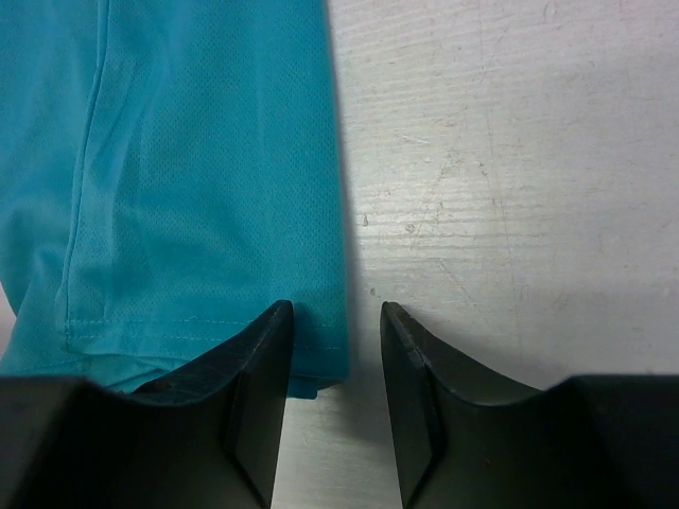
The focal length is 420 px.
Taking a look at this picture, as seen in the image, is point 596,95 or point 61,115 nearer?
point 596,95

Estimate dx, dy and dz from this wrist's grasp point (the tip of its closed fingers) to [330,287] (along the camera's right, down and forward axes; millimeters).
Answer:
(0, -6, 5)

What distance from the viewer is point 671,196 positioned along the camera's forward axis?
0.123m

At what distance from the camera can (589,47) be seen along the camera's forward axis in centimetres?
13.4

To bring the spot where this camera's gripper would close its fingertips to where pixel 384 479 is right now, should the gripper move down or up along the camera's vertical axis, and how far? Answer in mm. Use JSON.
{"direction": "down", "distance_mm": 63}

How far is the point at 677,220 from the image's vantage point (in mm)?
122

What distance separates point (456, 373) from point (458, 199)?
0.080 metres

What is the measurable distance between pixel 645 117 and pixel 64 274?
0.774 feet

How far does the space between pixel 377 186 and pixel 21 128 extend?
20.8cm

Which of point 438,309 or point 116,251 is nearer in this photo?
point 438,309

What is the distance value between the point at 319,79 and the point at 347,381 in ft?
0.387

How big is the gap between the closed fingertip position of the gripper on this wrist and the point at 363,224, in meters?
0.034

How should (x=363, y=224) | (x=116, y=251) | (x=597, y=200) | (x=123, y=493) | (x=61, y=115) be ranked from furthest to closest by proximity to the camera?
(x=61, y=115), (x=116, y=251), (x=363, y=224), (x=597, y=200), (x=123, y=493)

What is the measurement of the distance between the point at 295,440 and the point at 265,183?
0.335ft

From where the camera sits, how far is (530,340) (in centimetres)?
13.5

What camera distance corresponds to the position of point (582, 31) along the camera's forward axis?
5.31 inches

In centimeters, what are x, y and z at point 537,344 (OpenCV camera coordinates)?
(6.5, 2.9, 13.4)

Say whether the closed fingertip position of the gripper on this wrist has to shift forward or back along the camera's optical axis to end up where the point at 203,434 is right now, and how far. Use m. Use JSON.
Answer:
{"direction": "back", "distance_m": 0.092}

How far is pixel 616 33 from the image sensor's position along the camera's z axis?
131 mm

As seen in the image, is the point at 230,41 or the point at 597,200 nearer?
the point at 597,200

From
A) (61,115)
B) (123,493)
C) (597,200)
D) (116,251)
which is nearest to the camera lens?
(123,493)

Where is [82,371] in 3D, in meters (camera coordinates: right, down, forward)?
(-0.121, 0.056, 0.196)

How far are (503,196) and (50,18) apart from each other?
25.3 cm

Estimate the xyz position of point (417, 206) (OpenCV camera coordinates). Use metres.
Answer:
(0.029, -0.017, 0.151)

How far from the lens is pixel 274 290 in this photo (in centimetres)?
16.1

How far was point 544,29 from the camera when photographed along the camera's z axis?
0.139m

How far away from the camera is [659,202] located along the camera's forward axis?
12.4 centimetres
